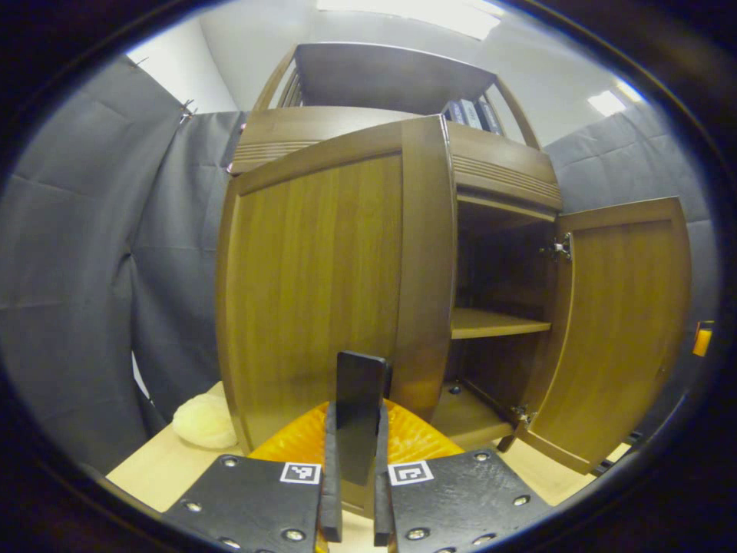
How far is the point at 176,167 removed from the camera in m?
0.797

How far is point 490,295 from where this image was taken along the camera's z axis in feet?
2.297

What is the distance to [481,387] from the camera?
633 mm

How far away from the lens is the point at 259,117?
1.015 ft

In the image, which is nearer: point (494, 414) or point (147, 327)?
point (494, 414)

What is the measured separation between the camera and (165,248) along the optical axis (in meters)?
0.759

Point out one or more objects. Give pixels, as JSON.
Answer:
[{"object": "dark handle", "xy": [359, 399]}]

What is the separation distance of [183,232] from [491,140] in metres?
1.104

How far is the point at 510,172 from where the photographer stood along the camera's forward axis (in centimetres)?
36.3

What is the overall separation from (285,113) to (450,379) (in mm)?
974

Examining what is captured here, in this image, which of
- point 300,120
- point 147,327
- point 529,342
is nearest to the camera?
point 300,120

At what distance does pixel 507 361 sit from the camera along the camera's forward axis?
0.549 meters

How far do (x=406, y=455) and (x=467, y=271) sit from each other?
0.810 metres

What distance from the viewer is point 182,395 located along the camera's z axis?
0.726 m

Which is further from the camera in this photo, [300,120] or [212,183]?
[212,183]

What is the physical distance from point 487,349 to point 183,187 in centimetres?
140.1

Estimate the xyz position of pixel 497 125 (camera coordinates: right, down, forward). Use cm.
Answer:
(39.9, -51.1, 52.9)

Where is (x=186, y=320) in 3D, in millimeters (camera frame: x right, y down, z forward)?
(-731, 202, 783)
